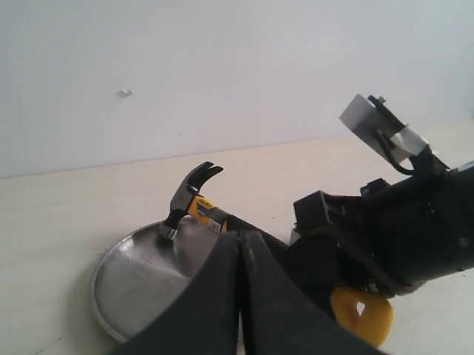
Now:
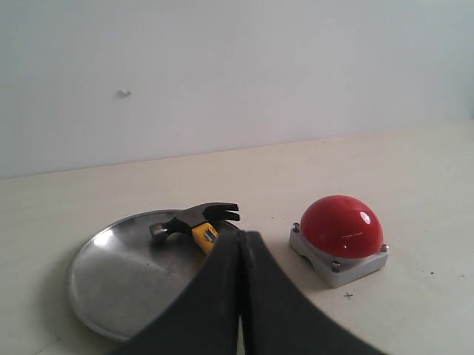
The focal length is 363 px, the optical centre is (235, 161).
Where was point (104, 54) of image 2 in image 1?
[105, 55]
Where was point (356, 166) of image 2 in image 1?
[357, 165]
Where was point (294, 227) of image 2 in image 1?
[294, 227]
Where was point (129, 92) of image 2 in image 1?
[130, 92]
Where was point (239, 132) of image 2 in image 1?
[240, 132]
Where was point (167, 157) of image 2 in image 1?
[168, 157]
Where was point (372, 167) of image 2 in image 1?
[372, 166]
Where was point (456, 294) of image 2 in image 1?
[457, 292]
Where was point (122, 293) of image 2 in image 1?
[126, 293]
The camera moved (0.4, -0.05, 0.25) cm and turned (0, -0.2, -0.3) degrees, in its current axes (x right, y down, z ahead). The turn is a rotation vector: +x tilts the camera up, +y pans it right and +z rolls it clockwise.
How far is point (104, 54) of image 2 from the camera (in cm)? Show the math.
Match in image 1: (105, 55)
Lens distortion: small
Without the rotation = (105, 55) rotated by (0, 0.2, 0.3) degrees = (107, 54)
Shift in x = 107 − 104 = 3 px, too small to triangulate
Estimated depth ≈ 53.7 cm
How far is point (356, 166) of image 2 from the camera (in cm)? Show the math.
Match in image 1: (357, 165)
Lens distortion: small
Without the rotation = (357, 165) rotated by (0, 0.2, 0.3) degrees = (358, 166)
Shift in x = 358 − 356 = 2 px, too small to triangulate
Estimated depth ≈ 67.6 cm
